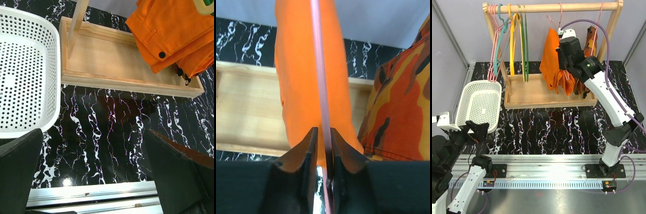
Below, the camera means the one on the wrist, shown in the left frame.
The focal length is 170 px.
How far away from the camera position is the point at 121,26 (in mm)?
773

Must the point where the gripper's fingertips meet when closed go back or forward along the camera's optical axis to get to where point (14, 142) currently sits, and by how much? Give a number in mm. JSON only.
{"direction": "back", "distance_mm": 46}

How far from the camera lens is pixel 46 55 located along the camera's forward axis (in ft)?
1.725

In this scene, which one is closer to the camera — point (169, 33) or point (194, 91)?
point (169, 33)

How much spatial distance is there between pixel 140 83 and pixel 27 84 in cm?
35.3

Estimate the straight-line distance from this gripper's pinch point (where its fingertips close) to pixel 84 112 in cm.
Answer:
37.0

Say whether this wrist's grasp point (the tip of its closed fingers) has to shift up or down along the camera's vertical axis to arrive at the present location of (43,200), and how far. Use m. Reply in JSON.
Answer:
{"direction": "down", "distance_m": 0.188}

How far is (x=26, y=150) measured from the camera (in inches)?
4.23

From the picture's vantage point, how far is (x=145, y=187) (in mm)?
492

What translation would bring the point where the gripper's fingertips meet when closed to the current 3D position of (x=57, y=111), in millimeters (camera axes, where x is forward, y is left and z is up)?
(238, 100, 10)

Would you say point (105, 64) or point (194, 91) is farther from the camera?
point (194, 91)

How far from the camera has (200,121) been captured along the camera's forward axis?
712 millimetres

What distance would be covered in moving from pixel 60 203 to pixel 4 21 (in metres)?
0.503

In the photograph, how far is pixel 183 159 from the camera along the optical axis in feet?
0.285

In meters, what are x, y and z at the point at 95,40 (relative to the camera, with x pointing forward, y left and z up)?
(0.656, 0.044, 0.250)

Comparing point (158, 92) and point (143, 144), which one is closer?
point (143, 144)

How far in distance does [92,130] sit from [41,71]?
0.232 meters

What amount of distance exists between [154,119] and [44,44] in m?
0.439

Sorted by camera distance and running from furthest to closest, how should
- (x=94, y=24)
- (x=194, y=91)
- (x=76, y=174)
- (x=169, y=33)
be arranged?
(x=194, y=91) > (x=94, y=24) > (x=169, y=33) > (x=76, y=174)

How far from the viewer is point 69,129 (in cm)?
47.2

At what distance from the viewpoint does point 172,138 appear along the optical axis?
61.2cm

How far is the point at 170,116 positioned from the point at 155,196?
285 mm

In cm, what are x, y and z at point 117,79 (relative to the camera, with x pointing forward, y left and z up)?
(55.6, -3.2, 8.8)

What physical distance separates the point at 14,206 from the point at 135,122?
506 millimetres

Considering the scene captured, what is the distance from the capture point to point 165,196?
0.352 ft

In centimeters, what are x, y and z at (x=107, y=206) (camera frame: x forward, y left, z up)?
(42.8, -0.1, -24.7)

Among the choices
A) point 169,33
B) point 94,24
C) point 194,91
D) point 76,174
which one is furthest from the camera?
point 194,91
